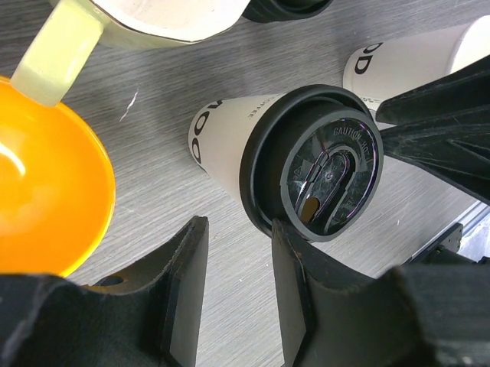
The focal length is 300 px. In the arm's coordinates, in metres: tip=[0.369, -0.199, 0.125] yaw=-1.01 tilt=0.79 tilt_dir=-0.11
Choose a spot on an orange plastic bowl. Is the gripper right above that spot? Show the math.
Orange plastic bowl: at (57, 173)
Spot straight below the gripper: (166, 174)
Error right in the picture ≈ -0.073 m
Error up in the picture ≈ 0.017 m
Picture right, in the arm's axes = (cos(yaw), sin(yaw)) = (cos(-1.01), sin(-1.01)) = (0.532, -0.847)
Picture up, in the arm's axes = (-sin(yaw), cos(yaw)) = (0.847, 0.532)
Move = error right × picture right + error up × picture up = -0.073 × (0.532, -0.847) + 0.017 × (0.847, 0.532) = (-0.024, 0.071) m
Goal = tip + move = (0.369, -0.199) + (-0.024, 0.071) = (0.345, -0.128) m
Length of the move = √((-0.024)² + 0.071²) = 0.075 m
Lined up (within 0.02 m)? 0.075 ≥ 0.02, so no
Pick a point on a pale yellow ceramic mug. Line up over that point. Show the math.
Pale yellow ceramic mug: at (135, 24)
Spot straight below the gripper: (166, 174)
Error right in the picture ≈ -0.044 m
Error up in the picture ≈ 0.083 m
Picture right, in the arm's axes = (cos(yaw), sin(yaw)) = (cos(-1.01), sin(-1.01)) = (0.532, -0.847)
Picture up, in the arm's axes = (-sin(yaw), cos(yaw)) = (0.847, 0.532)
Move = error right × picture right + error up × picture up = -0.044 × (0.532, -0.847) + 0.083 × (0.847, 0.532) = (0.047, 0.081) m
Goal = tip + move = (0.369, -0.199) + (0.047, 0.081) = (0.416, -0.118) m
Length of the move = √(0.047² + 0.081²) = 0.094 m
Lined up before the move (within 0.02 m)? 0.094 ≥ 0.02, so no
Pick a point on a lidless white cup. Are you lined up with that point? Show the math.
Lidless white cup: at (383, 70)
Spot straight below the gripper: (166, 174)
Error right in the picture ≈ 0.187 m
Error up in the picture ≈ 0.082 m
Picture right, in the arm's axes = (cos(yaw), sin(yaw)) = (cos(-1.01), sin(-1.01)) = (0.532, -0.847)
Picture up, in the arm's axes = (-sin(yaw), cos(yaw)) = (0.847, 0.532)
Move = error right × picture right + error up × picture up = 0.187 × (0.532, -0.847) + 0.082 × (0.847, 0.532) = (0.169, -0.115) m
Goal = tip + move = (0.369, -0.199) + (0.169, -0.115) = (0.538, -0.314) m
Length of the move = √(0.169² + (-0.115)²) = 0.204 m
Lined up (within 0.02 m)? 0.204 ≥ 0.02, so no
